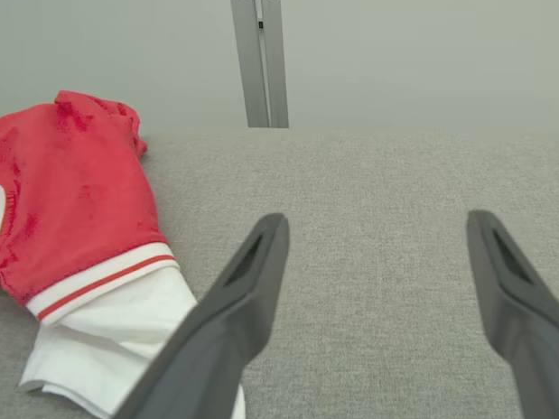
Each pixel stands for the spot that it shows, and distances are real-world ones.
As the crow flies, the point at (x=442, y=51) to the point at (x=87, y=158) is fifty-eight centimetres.
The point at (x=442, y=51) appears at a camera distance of seventy centimetres.
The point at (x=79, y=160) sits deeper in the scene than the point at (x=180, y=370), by twenty-seven centimetres.
